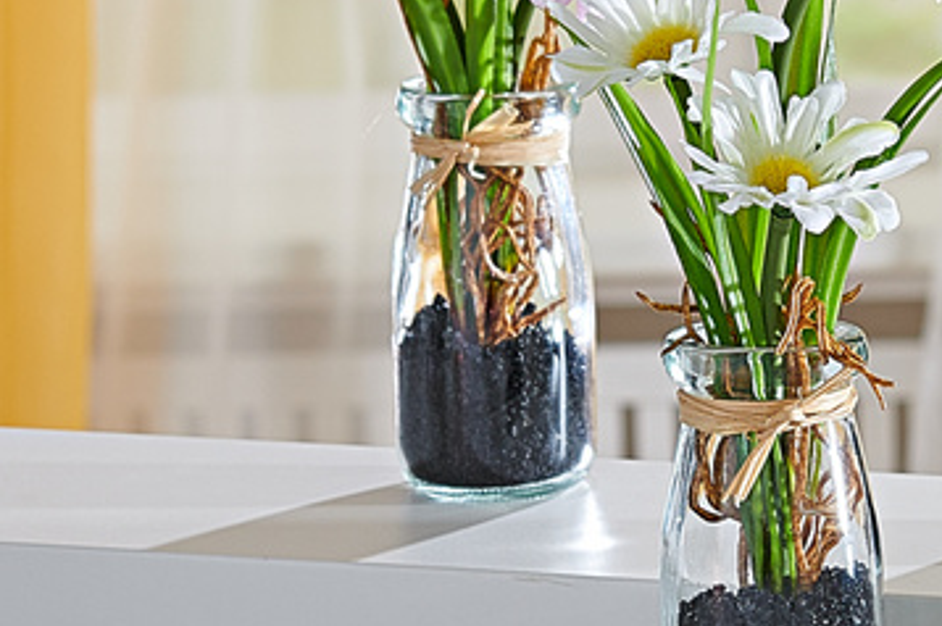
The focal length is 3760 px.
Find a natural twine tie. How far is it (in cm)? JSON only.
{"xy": [764, 424], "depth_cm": 84.7}
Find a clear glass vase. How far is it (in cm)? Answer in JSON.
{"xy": [769, 577], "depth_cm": 85.8}
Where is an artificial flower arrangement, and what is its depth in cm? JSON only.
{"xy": [767, 290], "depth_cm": 85.7}
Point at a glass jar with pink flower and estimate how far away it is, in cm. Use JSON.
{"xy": [469, 64], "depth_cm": 96.8}
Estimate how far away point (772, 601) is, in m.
0.858
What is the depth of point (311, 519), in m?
0.986
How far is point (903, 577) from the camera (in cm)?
92.2
